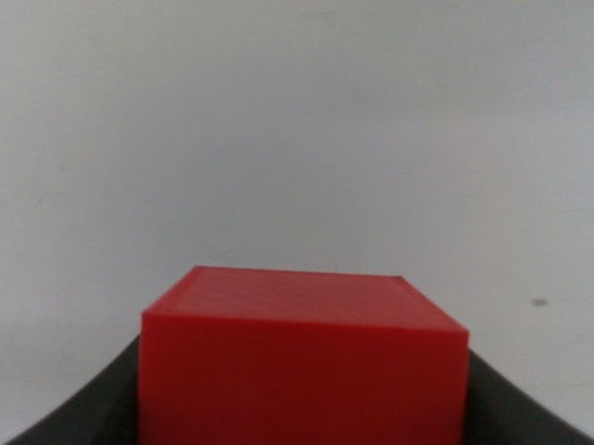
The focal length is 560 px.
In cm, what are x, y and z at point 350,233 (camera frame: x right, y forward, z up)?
(2.4, 25.4, -0.5)

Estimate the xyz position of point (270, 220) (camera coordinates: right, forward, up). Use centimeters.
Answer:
(-1.2, 25.7, 0.1)

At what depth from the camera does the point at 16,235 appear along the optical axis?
0.267 m

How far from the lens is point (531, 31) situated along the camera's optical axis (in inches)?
9.81

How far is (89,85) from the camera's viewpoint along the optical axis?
265mm

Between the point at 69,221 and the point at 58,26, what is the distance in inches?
3.75

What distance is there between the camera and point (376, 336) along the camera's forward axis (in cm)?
9.6

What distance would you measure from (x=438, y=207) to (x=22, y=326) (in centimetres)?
20.5

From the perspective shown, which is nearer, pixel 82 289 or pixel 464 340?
pixel 464 340

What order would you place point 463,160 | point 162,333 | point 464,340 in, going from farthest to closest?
point 463,160 > point 464,340 > point 162,333

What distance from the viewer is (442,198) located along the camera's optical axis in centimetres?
25.1

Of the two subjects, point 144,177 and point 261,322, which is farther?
point 144,177

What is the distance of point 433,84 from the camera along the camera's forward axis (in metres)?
0.252

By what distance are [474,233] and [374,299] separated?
11.0 cm

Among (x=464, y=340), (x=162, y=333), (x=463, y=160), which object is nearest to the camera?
(x=162, y=333)

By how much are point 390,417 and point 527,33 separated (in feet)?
0.685

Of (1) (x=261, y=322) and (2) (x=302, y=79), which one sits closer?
(1) (x=261, y=322)

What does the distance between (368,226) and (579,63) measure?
112 millimetres

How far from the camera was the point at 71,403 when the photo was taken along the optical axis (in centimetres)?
8.2

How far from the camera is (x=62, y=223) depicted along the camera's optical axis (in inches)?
10.45

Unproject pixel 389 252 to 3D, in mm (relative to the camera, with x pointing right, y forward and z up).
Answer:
(41, 253, -14)

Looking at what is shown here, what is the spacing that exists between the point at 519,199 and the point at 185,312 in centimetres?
19.2

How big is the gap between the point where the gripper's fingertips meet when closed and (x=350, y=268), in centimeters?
13.8

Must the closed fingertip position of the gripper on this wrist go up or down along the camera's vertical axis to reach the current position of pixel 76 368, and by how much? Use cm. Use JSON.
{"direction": "down", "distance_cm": 3.9}

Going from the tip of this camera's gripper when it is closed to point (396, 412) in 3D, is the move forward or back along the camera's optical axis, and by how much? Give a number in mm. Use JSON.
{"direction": "back", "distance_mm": 23}

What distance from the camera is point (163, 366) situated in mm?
92

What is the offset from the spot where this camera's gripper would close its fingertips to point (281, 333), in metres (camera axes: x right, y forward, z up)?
(-0.002, -0.024, 0.013)
